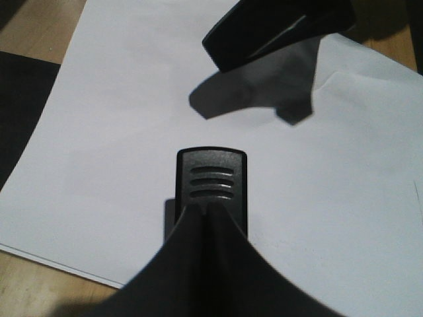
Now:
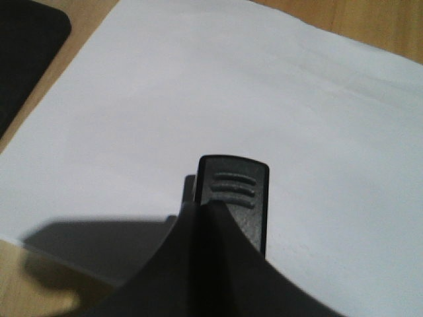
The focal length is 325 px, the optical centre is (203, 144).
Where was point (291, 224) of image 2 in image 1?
[271, 223]
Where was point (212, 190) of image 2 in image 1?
[191, 184]
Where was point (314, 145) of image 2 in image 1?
[285, 155]
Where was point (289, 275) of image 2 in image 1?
[273, 267]
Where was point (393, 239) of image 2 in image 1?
[362, 229]
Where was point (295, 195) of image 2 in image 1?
[272, 198]
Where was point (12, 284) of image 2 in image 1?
[26, 293]
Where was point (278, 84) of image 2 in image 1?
[249, 108]
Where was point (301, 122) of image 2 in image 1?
[272, 137]
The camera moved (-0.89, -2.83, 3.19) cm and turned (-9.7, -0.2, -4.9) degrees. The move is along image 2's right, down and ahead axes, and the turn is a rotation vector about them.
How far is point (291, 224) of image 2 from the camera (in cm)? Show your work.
Same point in image 1: (271, 223)
Lens distortion: small
With the camera's turn undone = (271, 223) rotated by (9.7, 0.2, 4.9) degrees = (266, 172)
Parallax in y = 172 - 224 = -52 px
Pixels from centre = 172 - 144 = 28 px
Depth = (focal length × move down - pixels from centre × move ahead) / parallax = (325 × (-2.83) - 28 × 3.19) / (-52) = (-919.75 - 89.32) / (-52) = -1009.07 / (-52) = 19.4 cm
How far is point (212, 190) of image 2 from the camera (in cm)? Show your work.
Same point in image 1: (191, 184)
Lens distortion: small
With the camera's turn undone = (191, 184) rotated by (9.7, 0.2, 4.9) degrees = (191, 128)
Parallax in y = 128 - 190 = -62 px
Pixels from centre = 128 - 144 = -16 px
Depth = (focal length × move down - pixels from centre × move ahead) / parallax = (325 × (-2.83) - (-16) × 3.19) / (-62) = (-919.75 - (-51.04)) / (-62) = -868.71 / (-62) = 14.0 cm
